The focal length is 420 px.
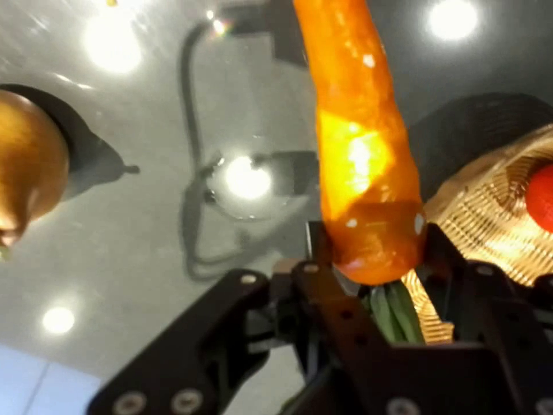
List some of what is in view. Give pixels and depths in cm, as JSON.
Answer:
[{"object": "orange toy carrot", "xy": [359, 132], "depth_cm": 14.1}]

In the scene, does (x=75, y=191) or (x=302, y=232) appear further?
(x=302, y=232)

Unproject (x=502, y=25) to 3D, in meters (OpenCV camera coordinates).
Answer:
(0.135, -0.109, 0.247)

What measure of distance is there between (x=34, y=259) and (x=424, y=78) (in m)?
0.279

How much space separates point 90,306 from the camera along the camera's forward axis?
12.22 inches

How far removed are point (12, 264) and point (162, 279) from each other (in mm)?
95

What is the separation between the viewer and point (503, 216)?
30.5 centimetres

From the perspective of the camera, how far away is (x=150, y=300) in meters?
0.313

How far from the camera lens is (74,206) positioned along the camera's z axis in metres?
0.275

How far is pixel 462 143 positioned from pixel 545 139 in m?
0.061

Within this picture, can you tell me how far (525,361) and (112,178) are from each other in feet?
0.807

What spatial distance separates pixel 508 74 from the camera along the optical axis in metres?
0.260

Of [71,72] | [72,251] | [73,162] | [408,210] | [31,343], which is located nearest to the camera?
[408,210]

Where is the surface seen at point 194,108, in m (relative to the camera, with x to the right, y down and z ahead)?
(-0.048, -0.059, 0.254)

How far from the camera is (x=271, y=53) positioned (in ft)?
0.798

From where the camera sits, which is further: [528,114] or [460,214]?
[460,214]

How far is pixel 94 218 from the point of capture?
28.0cm

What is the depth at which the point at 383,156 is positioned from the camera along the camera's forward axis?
142mm
